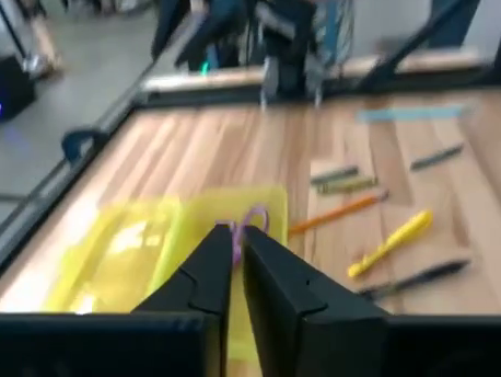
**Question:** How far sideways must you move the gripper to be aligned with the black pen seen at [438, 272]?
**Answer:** right: 22.9 cm

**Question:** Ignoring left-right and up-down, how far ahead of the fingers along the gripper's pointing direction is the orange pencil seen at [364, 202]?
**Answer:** 33.2 cm

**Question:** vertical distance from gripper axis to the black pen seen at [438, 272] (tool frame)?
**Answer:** down: 15.7 cm

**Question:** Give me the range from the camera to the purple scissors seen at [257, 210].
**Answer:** 48.9 cm

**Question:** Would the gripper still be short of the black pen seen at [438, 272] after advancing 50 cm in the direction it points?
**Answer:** no

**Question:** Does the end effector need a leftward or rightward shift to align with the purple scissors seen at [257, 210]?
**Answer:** right

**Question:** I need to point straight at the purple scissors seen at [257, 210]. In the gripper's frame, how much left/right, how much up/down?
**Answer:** right: 5.6 cm, down: 14.8 cm

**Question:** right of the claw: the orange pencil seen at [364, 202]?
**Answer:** yes

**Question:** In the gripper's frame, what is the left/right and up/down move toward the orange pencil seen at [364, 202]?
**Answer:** right: 19.4 cm, down: 12.7 cm

